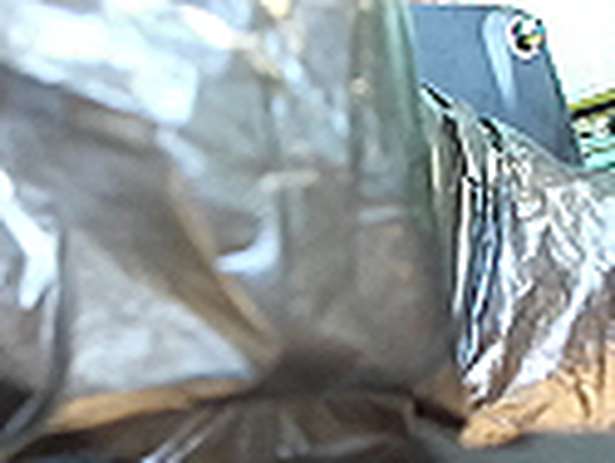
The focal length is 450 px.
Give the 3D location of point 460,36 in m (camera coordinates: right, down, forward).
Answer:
(0.185, -0.238, 0.560)

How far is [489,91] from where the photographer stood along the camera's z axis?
0.565 metres

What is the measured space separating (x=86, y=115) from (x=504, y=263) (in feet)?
0.380

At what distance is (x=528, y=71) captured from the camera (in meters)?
0.597

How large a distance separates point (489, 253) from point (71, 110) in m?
0.114

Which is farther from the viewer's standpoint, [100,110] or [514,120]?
[514,120]

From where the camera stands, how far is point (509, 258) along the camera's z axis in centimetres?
13.4

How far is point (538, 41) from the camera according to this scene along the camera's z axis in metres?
0.602

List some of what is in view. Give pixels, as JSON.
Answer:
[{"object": "trash bag", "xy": [145, 248]}]

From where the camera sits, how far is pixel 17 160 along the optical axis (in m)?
0.079

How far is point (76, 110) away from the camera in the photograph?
82mm

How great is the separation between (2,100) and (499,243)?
0.128 meters

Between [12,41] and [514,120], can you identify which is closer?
[12,41]

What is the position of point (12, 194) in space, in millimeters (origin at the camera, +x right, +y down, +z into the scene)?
(-55, -7, 79)

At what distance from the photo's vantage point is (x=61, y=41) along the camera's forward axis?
80 mm

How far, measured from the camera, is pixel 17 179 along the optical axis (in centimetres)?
8.0
